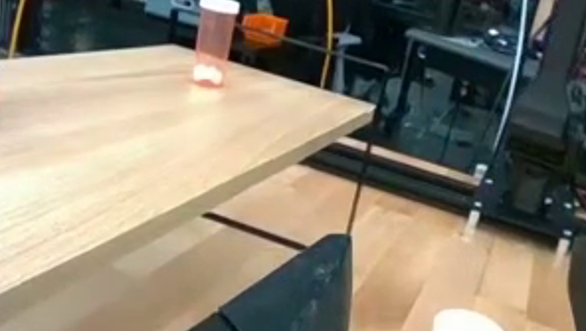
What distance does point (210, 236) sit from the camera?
0.587m

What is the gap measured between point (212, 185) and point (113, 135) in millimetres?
69

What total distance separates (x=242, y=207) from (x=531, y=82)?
1.117 ft

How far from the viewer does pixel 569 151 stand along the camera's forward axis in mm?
700

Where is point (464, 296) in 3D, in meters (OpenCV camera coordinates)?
(0.154, 0.118, 0.561)

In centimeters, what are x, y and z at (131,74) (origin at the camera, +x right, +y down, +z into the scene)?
(-10.8, -6.3, 46.7)

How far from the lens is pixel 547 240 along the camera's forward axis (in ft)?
2.381

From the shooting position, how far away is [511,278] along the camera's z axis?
0.615 meters

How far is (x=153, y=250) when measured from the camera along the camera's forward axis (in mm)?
546

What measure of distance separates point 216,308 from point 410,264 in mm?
208

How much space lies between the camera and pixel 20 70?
1.361 feet

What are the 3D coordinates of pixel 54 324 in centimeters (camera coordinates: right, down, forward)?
(-14.6, 9.9, 43.2)

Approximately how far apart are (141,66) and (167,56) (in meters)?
0.050

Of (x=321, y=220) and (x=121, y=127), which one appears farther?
(x=321, y=220)

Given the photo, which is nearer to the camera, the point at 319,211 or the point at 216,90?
the point at 216,90

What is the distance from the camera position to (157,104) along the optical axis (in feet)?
1.353

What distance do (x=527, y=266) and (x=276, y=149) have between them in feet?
1.284

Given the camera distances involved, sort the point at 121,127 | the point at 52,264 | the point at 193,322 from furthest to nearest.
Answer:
the point at 193,322
the point at 121,127
the point at 52,264

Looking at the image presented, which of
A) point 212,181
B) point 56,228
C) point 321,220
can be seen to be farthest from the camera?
point 321,220

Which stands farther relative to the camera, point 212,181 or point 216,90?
point 216,90

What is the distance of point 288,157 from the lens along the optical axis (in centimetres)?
37.9

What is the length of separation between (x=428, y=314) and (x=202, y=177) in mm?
283

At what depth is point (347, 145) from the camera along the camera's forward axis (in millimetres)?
846
